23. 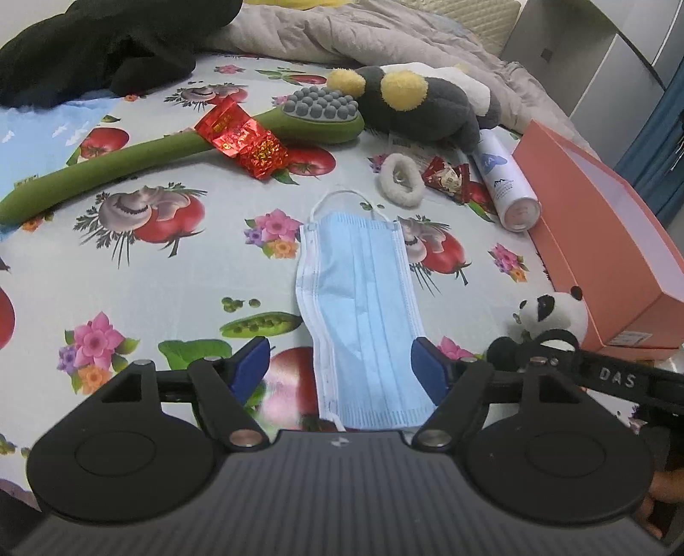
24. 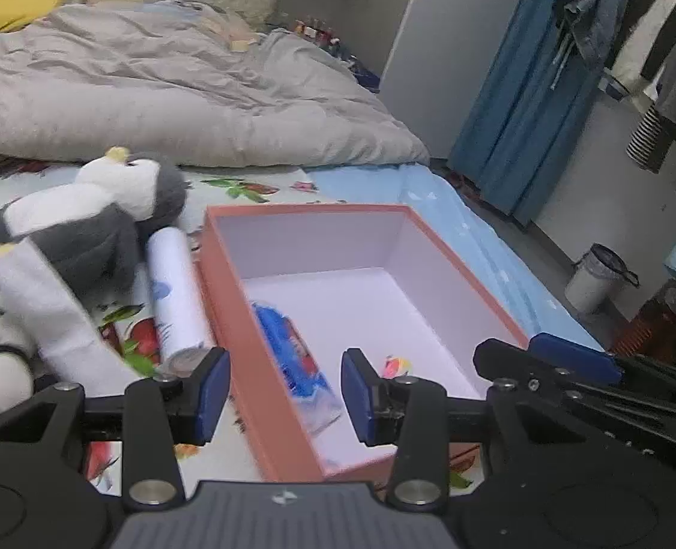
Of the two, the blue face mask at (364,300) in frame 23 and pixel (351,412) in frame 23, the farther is the blue face mask at (364,300) in frame 23.
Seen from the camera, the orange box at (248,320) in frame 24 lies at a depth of 39 cm.
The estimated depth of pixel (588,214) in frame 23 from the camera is 28 cm.
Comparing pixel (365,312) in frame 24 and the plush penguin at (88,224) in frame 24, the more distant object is pixel (365,312) in frame 24.
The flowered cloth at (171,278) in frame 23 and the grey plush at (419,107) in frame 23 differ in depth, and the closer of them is the flowered cloth.
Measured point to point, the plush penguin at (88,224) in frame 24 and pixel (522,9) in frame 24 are 238 cm apart.
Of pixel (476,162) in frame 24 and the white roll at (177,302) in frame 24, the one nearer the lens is the white roll at (177,302) in frame 24.
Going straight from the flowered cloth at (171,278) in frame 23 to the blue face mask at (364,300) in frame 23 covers 14 cm.
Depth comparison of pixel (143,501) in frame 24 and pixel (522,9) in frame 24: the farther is pixel (522,9) in frame 24.
